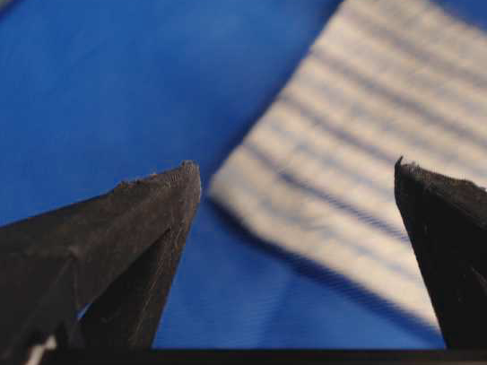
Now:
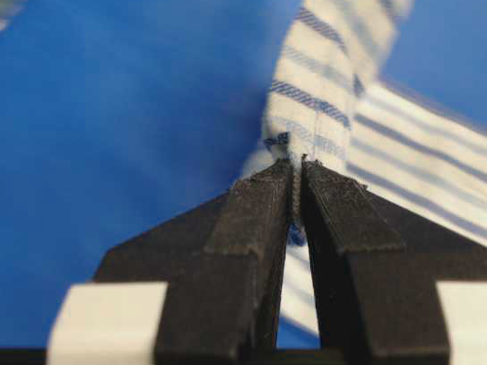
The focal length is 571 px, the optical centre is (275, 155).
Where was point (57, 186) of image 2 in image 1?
[147, 136]
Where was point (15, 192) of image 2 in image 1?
[97, 135]
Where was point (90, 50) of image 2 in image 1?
out of view
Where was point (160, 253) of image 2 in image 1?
on the gripper
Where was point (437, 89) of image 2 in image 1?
out of view
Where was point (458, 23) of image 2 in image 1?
out of view
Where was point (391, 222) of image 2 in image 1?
on the gripper
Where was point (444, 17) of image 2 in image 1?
out of view
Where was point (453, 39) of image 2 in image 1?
out of view
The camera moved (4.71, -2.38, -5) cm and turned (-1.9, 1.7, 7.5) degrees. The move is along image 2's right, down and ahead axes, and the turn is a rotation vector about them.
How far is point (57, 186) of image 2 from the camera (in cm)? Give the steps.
Same point in image 1: (147, 136)
Lens distortion: small
Without the rotation = (147, 136) rotated by (1.9, -1.7, -7.5) degrees = (126, 135)
Shift in x = 126 - 57 = 69 px
Pixels from centre = 126 - 275 = -149 px
Depth = (focal length * move right - pixels from centre * move ahead) / shift = (571 * 4.71 - (-149) * (-5)) / 69 = (2689.41 - 745) / 69 = 1944.41 / 69 = 28.2 cm
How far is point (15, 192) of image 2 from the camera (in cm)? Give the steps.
Same point in image 1: (97, 135)
Lens distortion: small
Without the rotation = (97, 135) rotated by (1.9, -1.7, -7.5) degrees = (76, 141)
Shift in x = 76 - 15 = 61 px
Pixels from centre = 76 - 275 = -199 px
Depth = (focal length * move right - pixels from centre * move ahead) / shift = (571 * 4.71 - (-199) * (-5)) / 61 = (2689.41 - 995) / 61 = 1694.41 / 61 = 27.8 cm
